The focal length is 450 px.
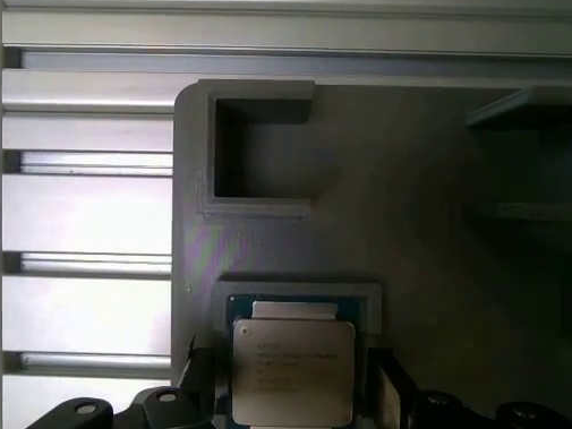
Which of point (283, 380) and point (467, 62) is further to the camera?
point (467, 62)

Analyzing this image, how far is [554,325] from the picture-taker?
0.172 meters

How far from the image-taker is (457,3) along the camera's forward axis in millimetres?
174

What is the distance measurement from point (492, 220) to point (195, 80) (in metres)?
0.122

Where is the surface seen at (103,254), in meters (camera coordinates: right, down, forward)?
(-0.071, 0.015, 0.169)

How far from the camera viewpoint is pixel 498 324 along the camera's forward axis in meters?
0.171

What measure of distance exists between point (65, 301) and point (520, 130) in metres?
0.184

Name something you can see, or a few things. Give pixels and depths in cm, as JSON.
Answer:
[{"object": "cpu", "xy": [292, 370], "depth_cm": 15.5}]

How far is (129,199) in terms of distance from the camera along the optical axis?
0.555 feet

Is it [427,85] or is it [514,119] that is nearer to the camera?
[514,119]

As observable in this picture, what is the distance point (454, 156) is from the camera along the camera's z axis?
0.168 m

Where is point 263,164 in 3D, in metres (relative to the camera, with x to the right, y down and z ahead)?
(-0.008, -0.018, 0.164)

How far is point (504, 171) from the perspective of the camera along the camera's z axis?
169mm

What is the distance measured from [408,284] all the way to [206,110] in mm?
97

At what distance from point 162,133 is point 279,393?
0.344 feet

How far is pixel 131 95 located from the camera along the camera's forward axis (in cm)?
16.8

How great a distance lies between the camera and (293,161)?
165 millimetres
